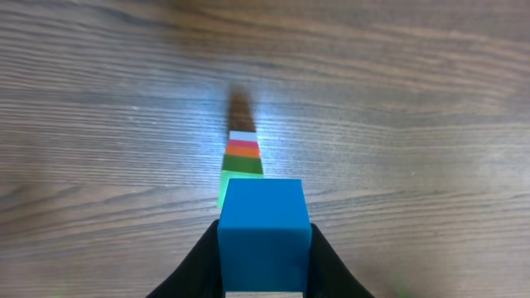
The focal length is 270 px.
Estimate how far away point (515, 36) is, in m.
0.261
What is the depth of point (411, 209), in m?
0.316
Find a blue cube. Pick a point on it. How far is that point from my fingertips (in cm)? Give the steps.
Where the fingertips would meet: at (264, 235), depth ≈ 9.9 cm
Blue cube: at (263, 228), depth ≈ 7.5 cm
Forward = object depth − fingertip depth = 7.5 − 9.9 = -2.4 cm
Right of the fingertips ≈ 0.0 cm
Down from the fingertips ≈ -0.9 cm
Distance = √(forward² + right² + down²) = √((-2.4)² + 0.0² + (-0.9)²) = 2.6 cm
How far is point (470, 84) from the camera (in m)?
0.273
